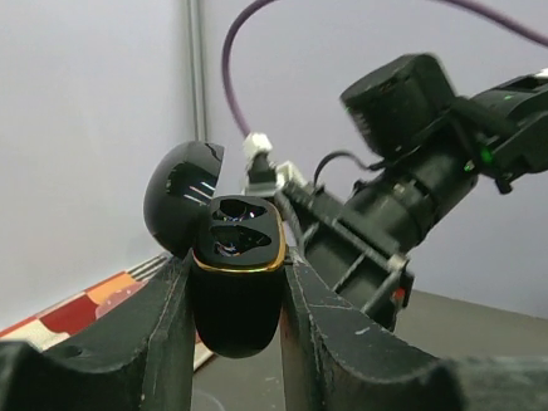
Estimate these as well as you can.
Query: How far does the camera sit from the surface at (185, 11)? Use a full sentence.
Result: From the lens, the surface at (185, 11) is about 99.3 cm away.
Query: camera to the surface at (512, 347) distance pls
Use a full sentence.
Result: The camera sees the surface at (512, 347) at a depth of 67.5 cm.
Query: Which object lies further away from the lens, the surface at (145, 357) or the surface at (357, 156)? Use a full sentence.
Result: Measured from the camera, the farther of the surface at (145, 357) and the surface at (357, 156) is the surface at (357, 156).
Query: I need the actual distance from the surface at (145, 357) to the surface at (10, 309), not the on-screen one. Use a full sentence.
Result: Going straight from the surface at (145, 357) to the surface at (10, 309) covers 79.8 cm.
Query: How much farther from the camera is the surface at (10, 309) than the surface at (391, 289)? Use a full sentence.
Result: The depth gap between the surface at (391, 289) and the farther surface at (10, 309) is 44.9 cm.
